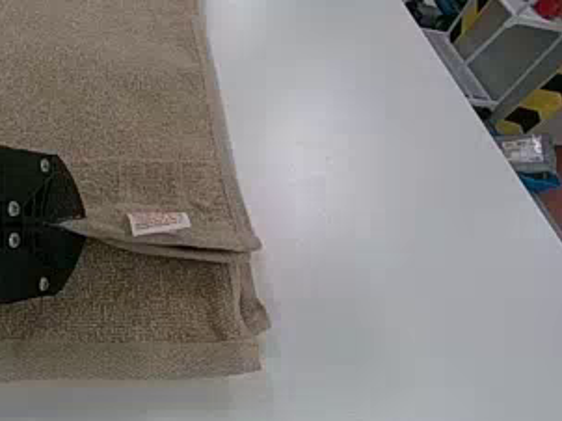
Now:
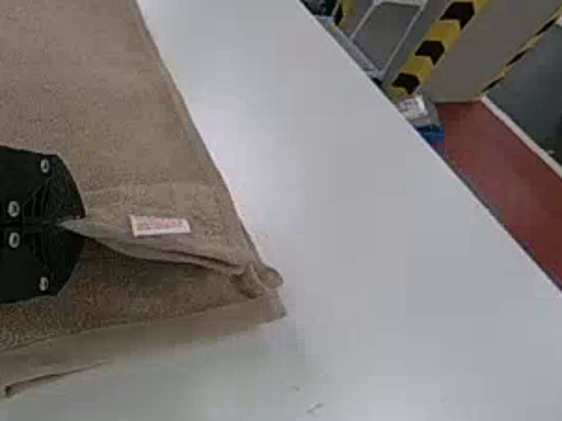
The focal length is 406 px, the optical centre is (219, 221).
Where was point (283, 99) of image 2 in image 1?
[390, 185]
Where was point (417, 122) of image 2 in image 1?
[528, 166]
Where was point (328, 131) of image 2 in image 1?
[443, 239]
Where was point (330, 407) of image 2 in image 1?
out of view
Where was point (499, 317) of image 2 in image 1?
out of view
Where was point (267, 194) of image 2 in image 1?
[348, 337]
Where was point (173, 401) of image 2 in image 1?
out of view
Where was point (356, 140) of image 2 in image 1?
[479, 256]
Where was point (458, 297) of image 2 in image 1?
out of view
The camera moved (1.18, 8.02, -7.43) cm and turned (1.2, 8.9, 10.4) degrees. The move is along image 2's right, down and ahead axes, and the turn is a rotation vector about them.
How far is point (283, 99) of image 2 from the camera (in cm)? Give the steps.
In image 1: (390, 185)
Lens distortion: small
Without the rotation = (390, 185) rotated by (-1.2, -8.9, -10.4) degrees = (312, 172)
Parallax in y = 172 - 99 = 73 px
Pixels from centre = 172 - 221 = -49 px
Depth = (focal length · move down - pixels from centre · move ahead) / parallax = (406 · 8.02 - (-49) · (-7.43)) / 73 = (3256.12 - 364.07) / 73 = 2892.05 / 73 = 39.6 cm
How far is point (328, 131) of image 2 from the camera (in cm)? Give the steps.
In image 1: (443, 239)
Lens distortion: small
Without the rotation = (443, 239) rotated by (-1.2, -8.9, -10.4) degrees = (367, 213)
Parallax in y = 213 - 131 = 82 px
Pixels from centre = 213 - 221 = -8 px
Depth = (focal length · move down - pixels from centre · move ahead) / parallax = (406 · 8.02 - (-8) · (-7.43)) / 82 = (3256.12 - 59.44) / 82 = 3196.68 / 82 = 39.0 cm
